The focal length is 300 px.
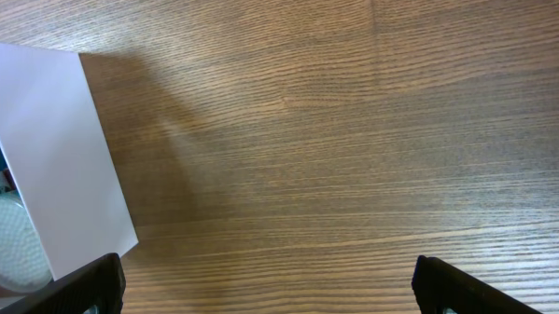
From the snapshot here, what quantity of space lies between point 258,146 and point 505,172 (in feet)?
0.644

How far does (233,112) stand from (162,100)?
0.065 metres

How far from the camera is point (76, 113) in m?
0.252

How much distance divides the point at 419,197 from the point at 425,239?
1.54 inches

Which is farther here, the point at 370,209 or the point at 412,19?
the point at 370,209

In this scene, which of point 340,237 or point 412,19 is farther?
point 340,237

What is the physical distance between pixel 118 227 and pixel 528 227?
35.1 centimetres

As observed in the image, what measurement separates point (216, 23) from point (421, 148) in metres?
0.191

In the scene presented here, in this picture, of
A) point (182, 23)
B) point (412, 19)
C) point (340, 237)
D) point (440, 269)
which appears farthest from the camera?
point (340, 237)

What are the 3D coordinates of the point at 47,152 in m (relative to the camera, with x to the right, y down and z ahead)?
(-0.172, -0.003, 0.220)

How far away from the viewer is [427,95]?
23.0 centimetres

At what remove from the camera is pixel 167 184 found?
283 mm

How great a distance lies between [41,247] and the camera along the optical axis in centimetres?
20.5

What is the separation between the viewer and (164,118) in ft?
0.880

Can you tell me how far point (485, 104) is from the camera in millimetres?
225

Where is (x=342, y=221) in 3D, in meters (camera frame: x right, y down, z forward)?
(0.054, 0.056, 0.264)

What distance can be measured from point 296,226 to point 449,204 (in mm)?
128

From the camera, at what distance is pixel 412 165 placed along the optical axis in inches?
9.60

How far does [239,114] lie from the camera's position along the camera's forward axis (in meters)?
0.256

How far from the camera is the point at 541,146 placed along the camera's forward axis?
226 mm

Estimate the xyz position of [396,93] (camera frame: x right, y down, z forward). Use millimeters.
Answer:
(90, -49, 233)

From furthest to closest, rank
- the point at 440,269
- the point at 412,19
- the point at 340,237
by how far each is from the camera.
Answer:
the point at 340,237, the point at 412,19, the point at 440,269

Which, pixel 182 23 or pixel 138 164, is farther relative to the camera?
pixel 138 164
